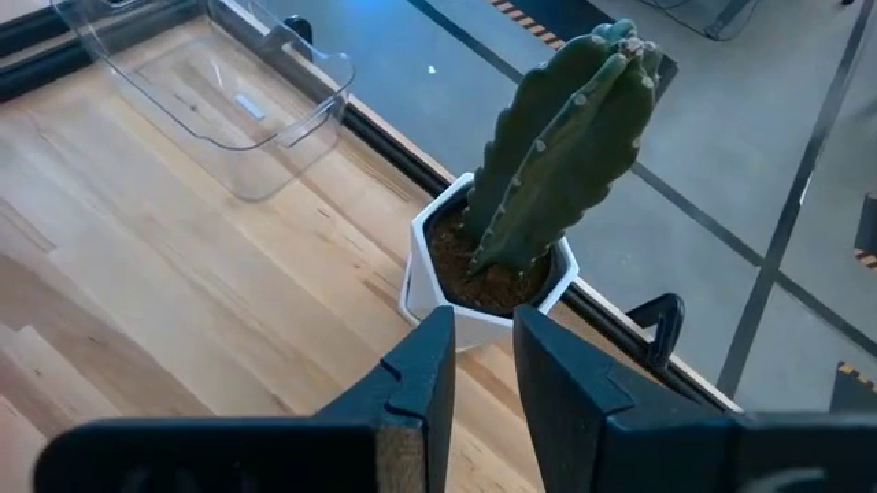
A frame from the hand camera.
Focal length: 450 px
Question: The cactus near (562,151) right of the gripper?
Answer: yes

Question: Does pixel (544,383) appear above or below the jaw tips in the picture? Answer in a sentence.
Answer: Pixel (544,383) appears below the jaw tips in the picture.

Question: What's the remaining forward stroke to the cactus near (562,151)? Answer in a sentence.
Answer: Counting only the direction the gripper points, the cactus near (562,151) is ahead of the jaw tips by 124 mm.

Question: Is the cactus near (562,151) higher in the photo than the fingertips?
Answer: Yes.

